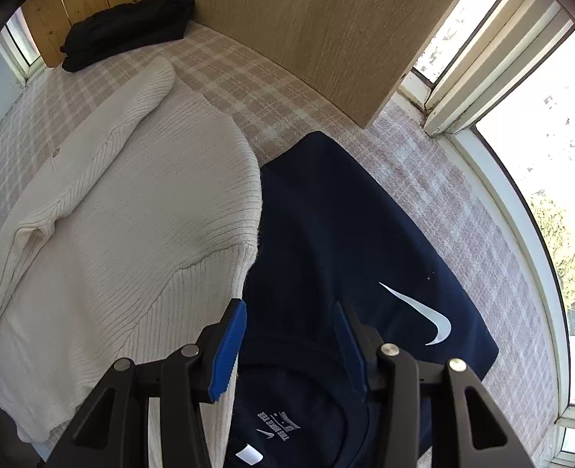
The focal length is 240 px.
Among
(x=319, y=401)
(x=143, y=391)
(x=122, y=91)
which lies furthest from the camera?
(x=122, y=91)

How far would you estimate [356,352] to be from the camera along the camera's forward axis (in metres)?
0.076

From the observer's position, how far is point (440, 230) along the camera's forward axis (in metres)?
0.200

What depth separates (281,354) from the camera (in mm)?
143

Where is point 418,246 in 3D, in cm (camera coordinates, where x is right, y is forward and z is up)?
(9.9, 16.1, -0.9)

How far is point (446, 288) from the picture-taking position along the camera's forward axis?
0.158 m

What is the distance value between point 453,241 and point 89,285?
1.083 feet

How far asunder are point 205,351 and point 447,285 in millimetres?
180

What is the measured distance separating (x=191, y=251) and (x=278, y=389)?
4.34 inches

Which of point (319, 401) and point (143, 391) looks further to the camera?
point (319, 401)

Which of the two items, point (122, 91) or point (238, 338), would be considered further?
point (122, 91)

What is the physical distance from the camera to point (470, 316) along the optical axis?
0.157m

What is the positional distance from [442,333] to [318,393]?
0.357ft

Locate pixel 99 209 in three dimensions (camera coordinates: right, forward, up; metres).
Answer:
(-0.163, 0.160, 0.023)

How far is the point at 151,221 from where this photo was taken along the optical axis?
0.523ft

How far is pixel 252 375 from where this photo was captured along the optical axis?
0.452 feet

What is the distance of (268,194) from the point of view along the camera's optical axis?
0.593 ft

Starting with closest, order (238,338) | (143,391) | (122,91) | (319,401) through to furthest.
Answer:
(143,391)
(238,338)
(319,401)
(122,91)

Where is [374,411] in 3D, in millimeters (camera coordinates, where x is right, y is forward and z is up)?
(67, 137, -135)

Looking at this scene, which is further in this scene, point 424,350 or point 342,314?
point 424,350

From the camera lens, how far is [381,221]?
0.164m

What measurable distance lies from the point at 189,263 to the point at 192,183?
0.198 ft

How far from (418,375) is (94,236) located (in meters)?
0.226
